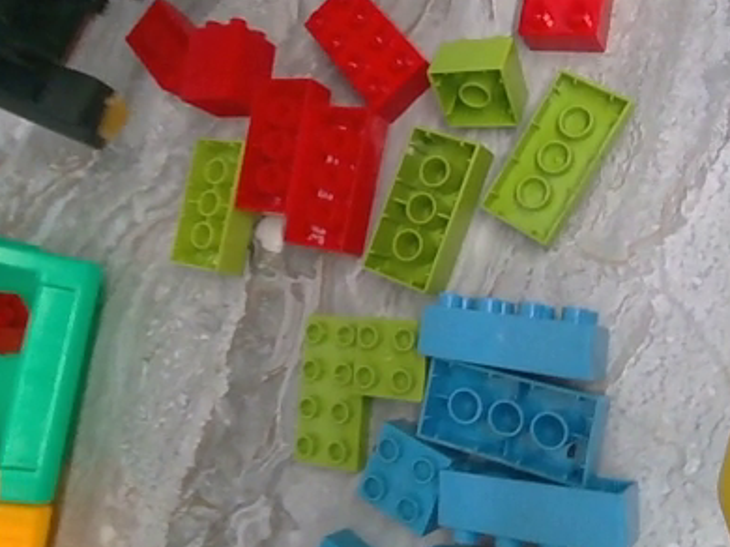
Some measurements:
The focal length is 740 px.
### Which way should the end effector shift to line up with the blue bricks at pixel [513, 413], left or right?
In this image, the blue bricks at pixel [513, 413] sits on the gripper's right.

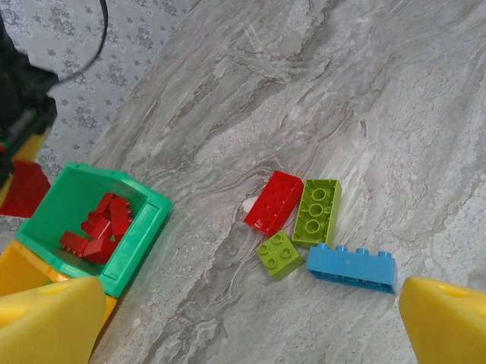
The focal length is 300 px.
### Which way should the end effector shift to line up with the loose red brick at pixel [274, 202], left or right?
In this image, the loose red brick at pixel [274, 202] sits on the gripper's right.

